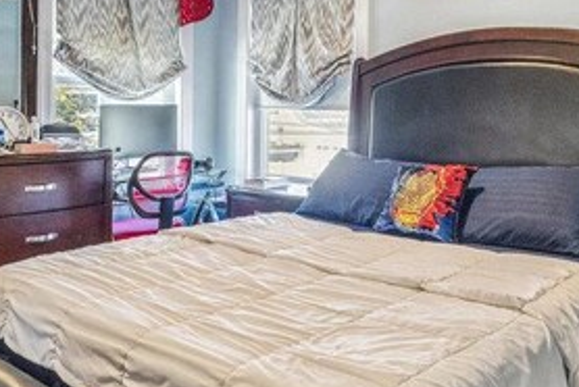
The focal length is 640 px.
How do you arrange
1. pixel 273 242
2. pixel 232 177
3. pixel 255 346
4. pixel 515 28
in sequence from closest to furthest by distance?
pixel 255 346
pixel 273 242
pixel 515 28
pixel 232 177

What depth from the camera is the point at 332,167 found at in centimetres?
333

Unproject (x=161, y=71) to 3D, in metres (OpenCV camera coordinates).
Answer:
(-0.88, -0.85, 4.35)

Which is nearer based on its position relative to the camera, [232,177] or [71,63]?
[71,63]

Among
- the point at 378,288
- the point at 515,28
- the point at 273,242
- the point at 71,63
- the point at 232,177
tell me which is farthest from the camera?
the point at 232,177

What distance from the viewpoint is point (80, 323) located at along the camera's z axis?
1686mm

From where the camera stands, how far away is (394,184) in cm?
301

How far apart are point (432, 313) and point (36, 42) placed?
299 centimetres

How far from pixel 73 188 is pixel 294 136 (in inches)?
61.5

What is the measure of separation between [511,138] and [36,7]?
9.14 feet

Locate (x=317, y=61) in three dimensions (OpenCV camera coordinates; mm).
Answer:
(183, -865, 4046)

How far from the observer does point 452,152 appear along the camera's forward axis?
3.27 metres

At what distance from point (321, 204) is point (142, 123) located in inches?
67.7

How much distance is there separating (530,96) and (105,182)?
2.32m

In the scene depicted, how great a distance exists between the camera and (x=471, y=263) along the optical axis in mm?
2247

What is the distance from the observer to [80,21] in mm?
3885

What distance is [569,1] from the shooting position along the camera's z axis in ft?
9.90

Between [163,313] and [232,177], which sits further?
[232,177]

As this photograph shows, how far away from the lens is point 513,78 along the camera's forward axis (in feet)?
10.1

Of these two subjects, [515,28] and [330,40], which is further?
[330,40]

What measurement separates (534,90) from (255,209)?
172 cm

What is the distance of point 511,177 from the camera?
281 centimetres

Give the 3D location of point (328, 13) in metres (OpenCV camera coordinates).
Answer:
(0.25, -1.16, 3.96)
